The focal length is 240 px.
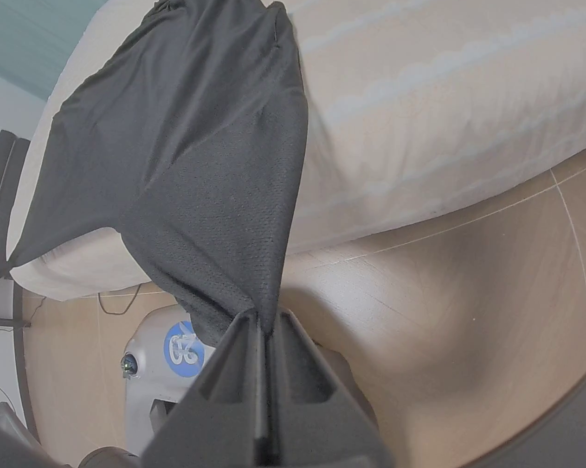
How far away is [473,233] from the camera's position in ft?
1.553

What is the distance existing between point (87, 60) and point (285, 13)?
70.5 centimetres

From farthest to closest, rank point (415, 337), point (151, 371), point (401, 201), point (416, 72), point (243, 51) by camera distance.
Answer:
1. point (415, 337)
2. point (151, 371)
3. point (401, 201)
4. point (243, 51)
5. point (416, 72)

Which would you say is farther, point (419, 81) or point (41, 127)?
point (41, 127)

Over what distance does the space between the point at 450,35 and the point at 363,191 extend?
0.476 feet

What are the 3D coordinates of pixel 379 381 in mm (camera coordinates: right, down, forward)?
(194, 327, 498)

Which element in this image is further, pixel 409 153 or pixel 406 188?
pixel 406 188

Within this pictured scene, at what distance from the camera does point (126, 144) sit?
0.230m

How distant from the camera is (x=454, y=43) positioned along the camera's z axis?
0.424 ft

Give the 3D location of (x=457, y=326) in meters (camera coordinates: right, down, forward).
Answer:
(0.345, 0.205, 0.459)

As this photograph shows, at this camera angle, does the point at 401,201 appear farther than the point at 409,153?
Yes

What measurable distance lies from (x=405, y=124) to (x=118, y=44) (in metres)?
0.604

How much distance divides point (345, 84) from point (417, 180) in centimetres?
9.8

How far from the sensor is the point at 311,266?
0.591 metres

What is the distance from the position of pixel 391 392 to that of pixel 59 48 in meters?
2.759

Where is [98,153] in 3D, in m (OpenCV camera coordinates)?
(-0.271, -0.103, 0.256)

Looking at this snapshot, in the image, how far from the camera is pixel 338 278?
565mm

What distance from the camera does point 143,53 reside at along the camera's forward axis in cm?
26.0

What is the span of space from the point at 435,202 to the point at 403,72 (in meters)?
0.141

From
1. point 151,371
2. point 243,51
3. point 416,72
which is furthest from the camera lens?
point 151,371

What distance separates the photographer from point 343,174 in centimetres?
17.8

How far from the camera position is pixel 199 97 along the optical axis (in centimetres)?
17.3

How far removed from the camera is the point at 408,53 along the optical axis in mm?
142
